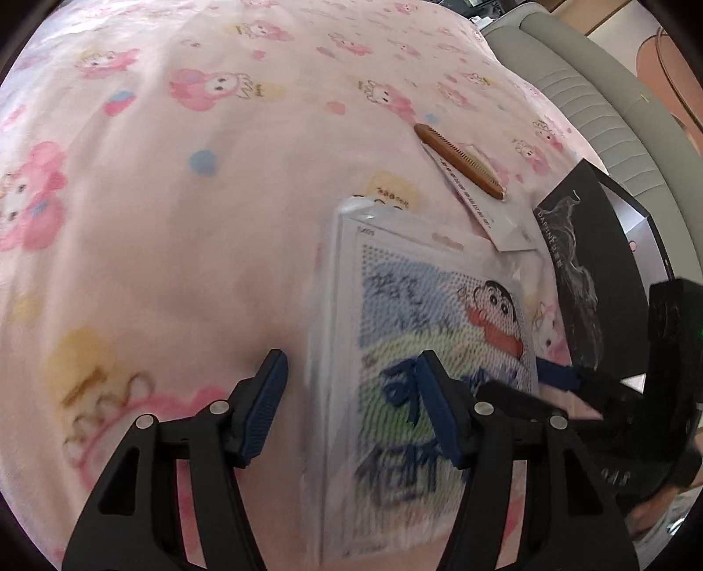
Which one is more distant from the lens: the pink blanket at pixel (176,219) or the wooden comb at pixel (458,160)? The wooden comb
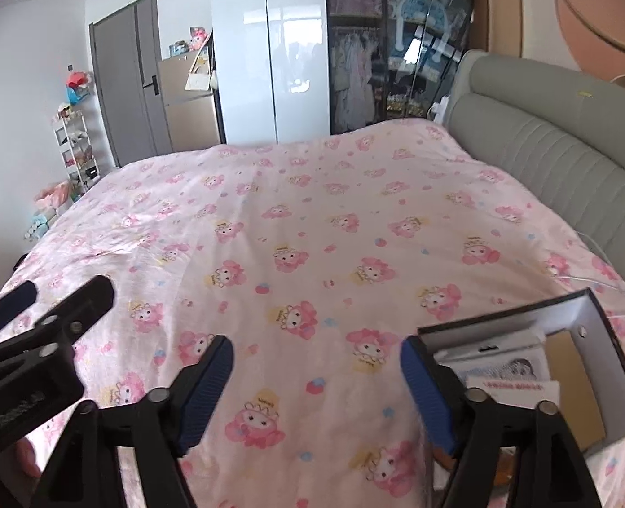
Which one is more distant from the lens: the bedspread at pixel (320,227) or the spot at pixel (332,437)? The bedspread at pixel (320,227)
